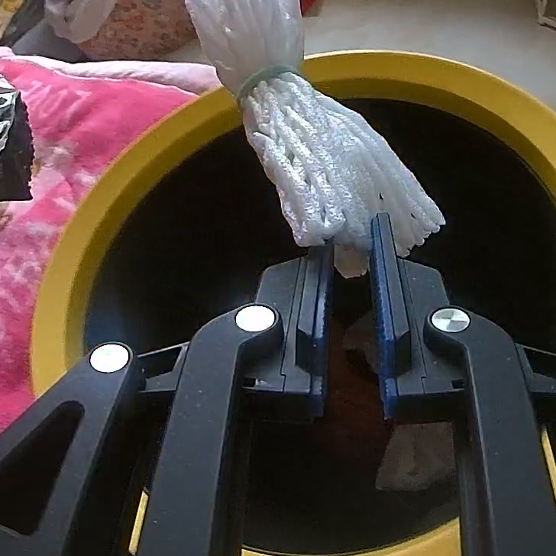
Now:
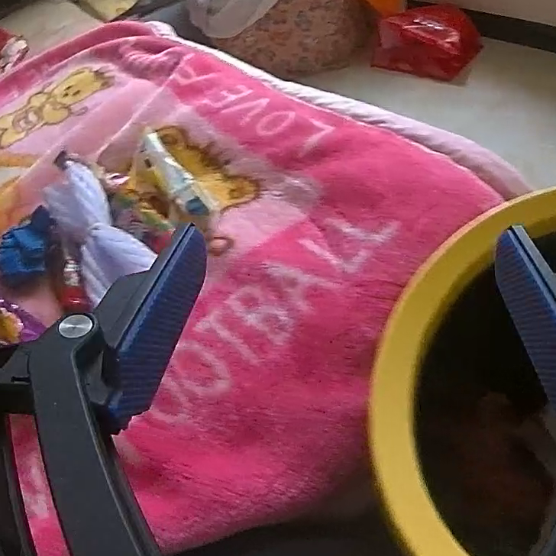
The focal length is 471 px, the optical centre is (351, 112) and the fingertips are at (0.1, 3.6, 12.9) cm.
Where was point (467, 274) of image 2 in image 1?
[137, 186]
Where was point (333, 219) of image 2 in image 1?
[79, 173]
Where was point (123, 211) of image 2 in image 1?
out of view
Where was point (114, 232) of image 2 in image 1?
out of view
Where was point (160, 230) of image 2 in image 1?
out of view
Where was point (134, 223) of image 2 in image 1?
out of view
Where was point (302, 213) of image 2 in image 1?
[62, 176]
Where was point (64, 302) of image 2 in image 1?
out of view
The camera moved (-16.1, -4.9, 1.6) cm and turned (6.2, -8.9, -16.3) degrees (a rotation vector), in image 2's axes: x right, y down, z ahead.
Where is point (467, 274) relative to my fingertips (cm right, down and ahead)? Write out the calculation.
Same point in image 1: (137, 186)
Lens distortion: too large to triangulate
Estimated depth ≈ 24.0 cm
Right of the camera ≈ 6.3 cm
Down from the camera ≈ 8.8 cm
Offset = (right, down, depth) − fingertips = (6.3, 8.8, 24.0) − (0.1, 3.6, 12.9) = (6.2, 5.2, 11.1) cm
Between the fingers? no
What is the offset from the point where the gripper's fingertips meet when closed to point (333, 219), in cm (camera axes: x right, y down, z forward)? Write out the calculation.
Same point in image 1: (79, 173)
Lens distortion: too large to triangulate
Estimated depth ≈ 33.5 cm
Right of the camera = (x − centre x) × depth / focal length = (333 − 351) × 33.5 / 471 = -1.3 cm
Down from the camera = (y − centre y) × depth / focal length = (219 − 112) × 33.5 / 471 = 7.6 cm
Offset = (right, down, depth) − fingertips = (-1.3, 7.6, 33.5) − (0.1, 3.6, 12.9) = (-1.4, 4.0, 20.6) cm
Between the fingers? no
